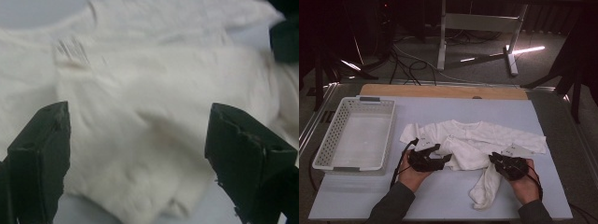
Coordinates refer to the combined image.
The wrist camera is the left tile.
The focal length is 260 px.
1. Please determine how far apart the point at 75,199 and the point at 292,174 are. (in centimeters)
~11.7 cm
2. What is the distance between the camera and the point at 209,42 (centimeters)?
~29.0 cm
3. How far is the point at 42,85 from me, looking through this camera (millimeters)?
~198 mm
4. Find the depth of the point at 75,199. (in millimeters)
~150 mm
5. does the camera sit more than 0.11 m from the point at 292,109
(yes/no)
yes
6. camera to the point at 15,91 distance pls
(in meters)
~0.186 m
